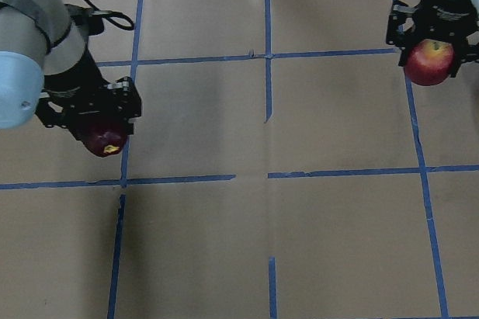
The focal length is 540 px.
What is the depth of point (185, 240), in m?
0.842
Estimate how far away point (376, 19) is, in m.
1.000
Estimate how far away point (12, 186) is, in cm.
90.3
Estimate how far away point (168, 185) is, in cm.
88.7
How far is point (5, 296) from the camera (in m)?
0.827
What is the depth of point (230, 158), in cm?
90.4
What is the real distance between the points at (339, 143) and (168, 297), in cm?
37.0
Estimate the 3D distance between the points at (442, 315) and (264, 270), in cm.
26.5
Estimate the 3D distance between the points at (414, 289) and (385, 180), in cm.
17.7
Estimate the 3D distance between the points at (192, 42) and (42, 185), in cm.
36.8
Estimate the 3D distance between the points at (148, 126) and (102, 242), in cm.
21.5
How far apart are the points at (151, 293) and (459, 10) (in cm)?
56.8
